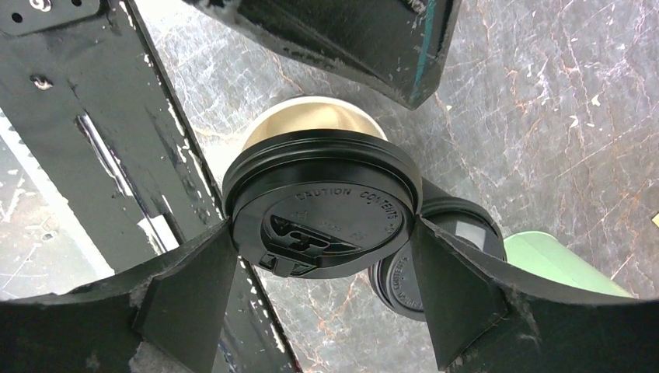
I need the actual distance from the spot at (616, 202) to the spot at (423, 203), not the on-screen one.
29.3 cm
Need depth of the spot at (69, 137) from the camera.
25.8 cm
How much distance separates the camera from the spot at (509, 308)?
6.9 cm
The spot at (106, 302) or the spot at (509, 100), which one's closer?
the spot at (106, 302)
Estimate the distance between the camera and the spot at (423, 203).
20.5 cm
Does the gap between the lens and the spot at (616, 202) exceed 90 cm? Return a boolean.
false
Depth of the spot at (427, 263) from the viewer?
12.4 cm
Judging from the image, how far is the spot at (427, 263) from the spot at (106, 302)?
10.0 cm
